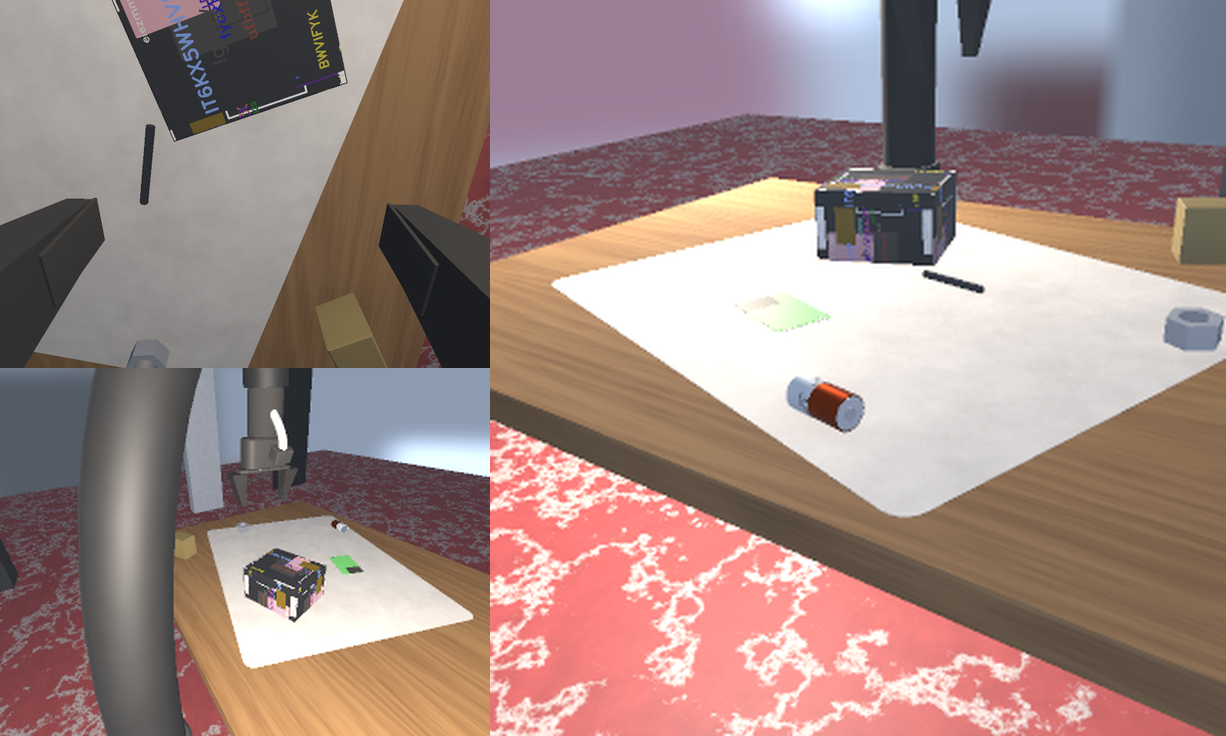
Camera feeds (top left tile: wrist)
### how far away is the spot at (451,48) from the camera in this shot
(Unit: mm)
260

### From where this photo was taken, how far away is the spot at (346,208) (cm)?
31.6

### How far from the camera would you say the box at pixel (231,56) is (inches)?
7.5

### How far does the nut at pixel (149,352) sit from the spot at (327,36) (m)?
0.351

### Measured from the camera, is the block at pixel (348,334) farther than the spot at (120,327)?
no

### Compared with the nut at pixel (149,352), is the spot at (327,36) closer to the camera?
yes

